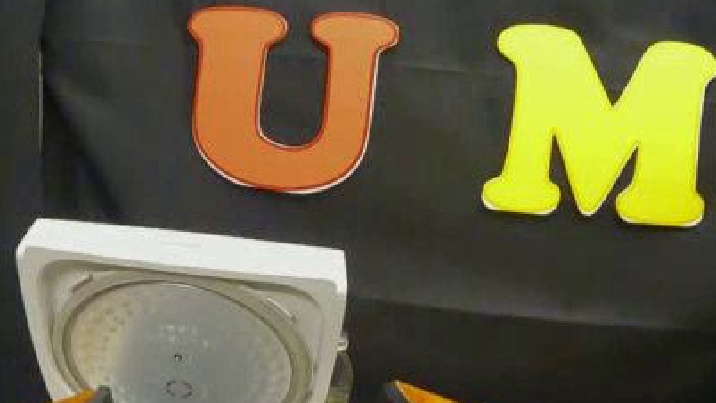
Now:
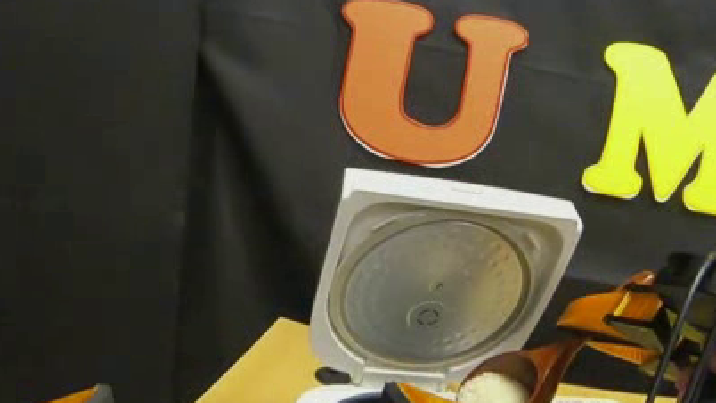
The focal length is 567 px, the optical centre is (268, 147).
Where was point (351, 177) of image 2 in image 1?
[40, 232]
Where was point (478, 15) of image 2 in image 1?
[337, 13]
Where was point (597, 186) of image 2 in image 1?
[502, 202]
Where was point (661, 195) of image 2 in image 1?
[587, 206]
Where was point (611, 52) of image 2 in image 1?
[506, 38]
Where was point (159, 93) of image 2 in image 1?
[4, 132]
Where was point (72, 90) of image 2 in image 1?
out of view
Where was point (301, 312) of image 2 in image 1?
hidden
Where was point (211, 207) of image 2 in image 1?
hidden
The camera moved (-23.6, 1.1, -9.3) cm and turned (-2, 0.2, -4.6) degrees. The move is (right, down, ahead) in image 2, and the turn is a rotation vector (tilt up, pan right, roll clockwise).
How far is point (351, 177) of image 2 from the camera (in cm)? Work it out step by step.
In image 1: (40, 232)
Lens distortion: too large to triangulate
Depth ≈ 46.1 cm
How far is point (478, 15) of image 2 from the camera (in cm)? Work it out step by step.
In image 1: (337, 13)
Lens distortion: too large to triangulate
Depth ≈ 88.9 cm
